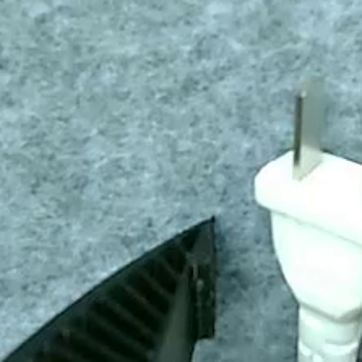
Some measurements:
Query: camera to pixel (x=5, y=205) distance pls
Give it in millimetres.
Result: roughly 120 millimetres
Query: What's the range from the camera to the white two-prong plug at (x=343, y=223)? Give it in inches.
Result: roughly 4.0 inches
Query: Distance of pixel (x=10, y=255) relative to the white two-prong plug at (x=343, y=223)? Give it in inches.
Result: roughly 2.2 inches
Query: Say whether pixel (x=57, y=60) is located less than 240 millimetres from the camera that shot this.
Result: yes
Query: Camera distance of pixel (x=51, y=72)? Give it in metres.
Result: roughly 0.109 metres
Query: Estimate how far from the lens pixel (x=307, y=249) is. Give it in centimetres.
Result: roughly 10.7 centimetres
